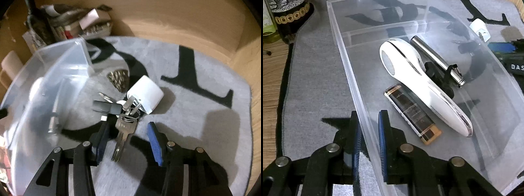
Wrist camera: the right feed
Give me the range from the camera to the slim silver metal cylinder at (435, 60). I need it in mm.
Approx. 219 millimetres
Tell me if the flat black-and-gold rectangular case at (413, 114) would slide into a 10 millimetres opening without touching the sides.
Nope
